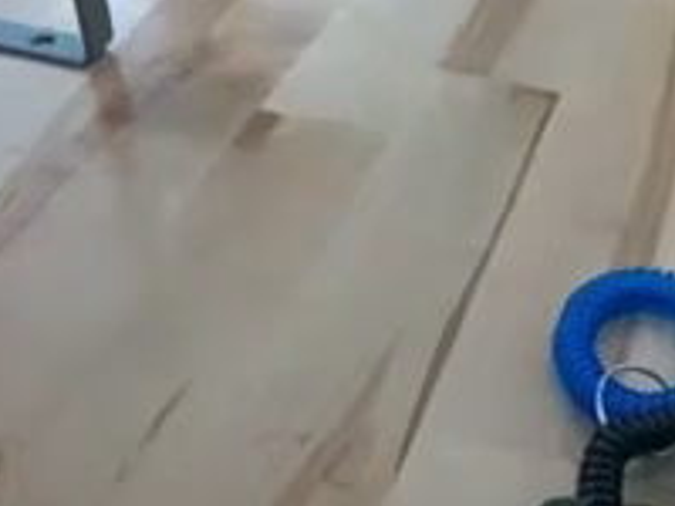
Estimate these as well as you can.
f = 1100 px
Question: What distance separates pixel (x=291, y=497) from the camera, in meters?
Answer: Depth: 0.240 m.

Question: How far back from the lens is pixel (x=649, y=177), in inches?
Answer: 12.8 in from the camera.

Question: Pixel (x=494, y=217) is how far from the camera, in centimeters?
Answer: The depth is 31.3 cm.

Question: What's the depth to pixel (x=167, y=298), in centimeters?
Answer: It's about 29.2 cm away.

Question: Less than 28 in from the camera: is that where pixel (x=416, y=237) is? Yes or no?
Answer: yes

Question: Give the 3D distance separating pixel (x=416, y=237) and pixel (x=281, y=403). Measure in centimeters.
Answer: Roughly 6.9 cm in a straight line.

